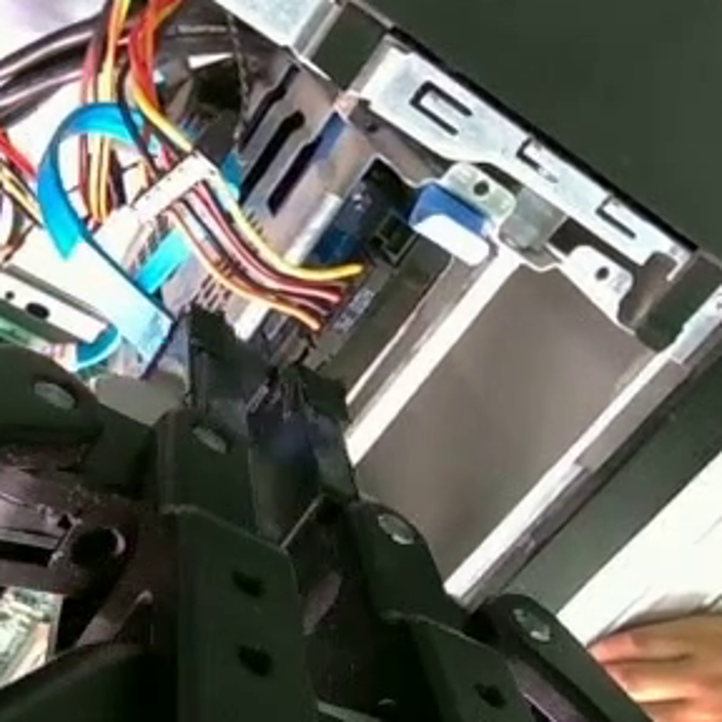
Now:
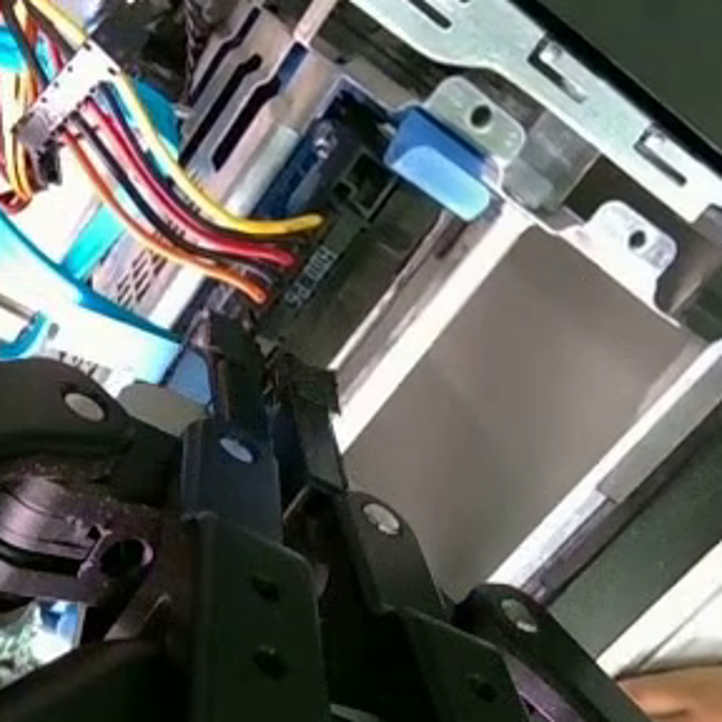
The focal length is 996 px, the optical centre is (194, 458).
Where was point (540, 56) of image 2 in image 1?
[524, 151]
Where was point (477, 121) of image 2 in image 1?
[479, 191]
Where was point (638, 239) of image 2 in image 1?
[602, 273]
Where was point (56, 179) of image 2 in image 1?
[127, 204]
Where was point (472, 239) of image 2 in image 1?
[476, 274]
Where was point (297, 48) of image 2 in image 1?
[336, 118]
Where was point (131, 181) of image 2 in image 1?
[219, 242]
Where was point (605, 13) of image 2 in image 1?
[571, 123]
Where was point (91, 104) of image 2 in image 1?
[193, 191]
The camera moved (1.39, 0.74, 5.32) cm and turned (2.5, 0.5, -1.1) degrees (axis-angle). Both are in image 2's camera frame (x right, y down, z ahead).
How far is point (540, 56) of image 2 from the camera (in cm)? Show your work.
Match in image 1: (524, 151)
Lens distortion: small
Without the rotation = (524, 151) rotated by (-2.5, -0.5, 1.1) degrees = (516, 205)
Shift in y = 205 - 56 = 149 px
Pixels from centre = 205 - 458 = -253 px
Depth = (focal length × move down - pixels from centre × move ahead) / shift = (996 × 0.74 - (-253) × 5.32) / 149 = (737.04 - (-1345.96)) / 149 = 2083 / 149 = 14.0 cm
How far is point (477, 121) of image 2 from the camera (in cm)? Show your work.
Match in image 1: (479, 191)
Lens distortion: small
Without the rotation = (479, 191) rotated by (-2.5, -0.5, 1.1) degrees = (471, 243)
Shift in y = 243 - 121 = 122 px
Pixels from centre = 243 - 458 = -215 px
Depth = (focal length × move down - pixels from centre × move ahead) / shift = (996 × 0.74 - (-215) × 5.32) / 122 = (737.04 - (-1143.8)) / 122 = 1880.84 / 122 = 15.4 cm
